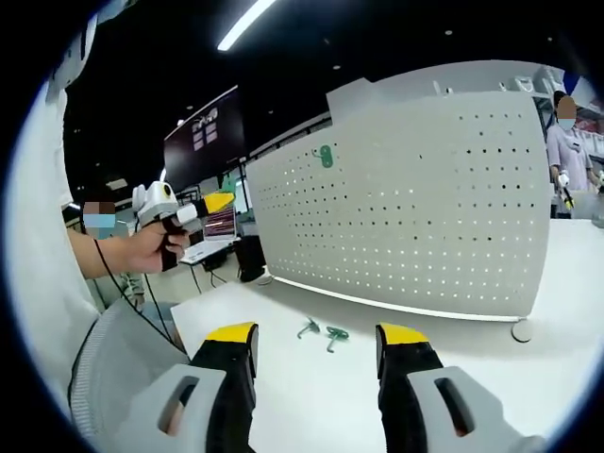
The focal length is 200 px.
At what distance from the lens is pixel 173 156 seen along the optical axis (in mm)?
816

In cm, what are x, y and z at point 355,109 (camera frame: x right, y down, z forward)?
(62.5, -182.4, 252.2)

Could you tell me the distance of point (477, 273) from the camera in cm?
23.6

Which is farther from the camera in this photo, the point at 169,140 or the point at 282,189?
the point at 169,140

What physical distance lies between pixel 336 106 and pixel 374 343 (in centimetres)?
323.6

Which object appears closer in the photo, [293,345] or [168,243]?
[168,243]

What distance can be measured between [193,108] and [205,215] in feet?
10.17

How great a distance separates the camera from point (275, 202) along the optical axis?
0.52 meters

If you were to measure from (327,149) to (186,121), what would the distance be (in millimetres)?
857

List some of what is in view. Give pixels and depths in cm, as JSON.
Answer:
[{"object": "tabletop", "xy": [453, 340], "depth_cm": 22.8}]

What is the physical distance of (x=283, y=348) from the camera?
0.31 m

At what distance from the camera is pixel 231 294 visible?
0.57 m

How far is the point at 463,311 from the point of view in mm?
262

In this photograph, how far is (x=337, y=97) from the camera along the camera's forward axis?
8.567 ft

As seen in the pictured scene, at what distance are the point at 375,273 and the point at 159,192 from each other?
16.70 inches

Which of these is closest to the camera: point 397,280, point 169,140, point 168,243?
point 168,243

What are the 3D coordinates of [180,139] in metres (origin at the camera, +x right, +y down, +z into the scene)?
(-0.677, -0.478, 0.774)

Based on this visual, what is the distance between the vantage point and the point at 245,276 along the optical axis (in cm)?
66.4
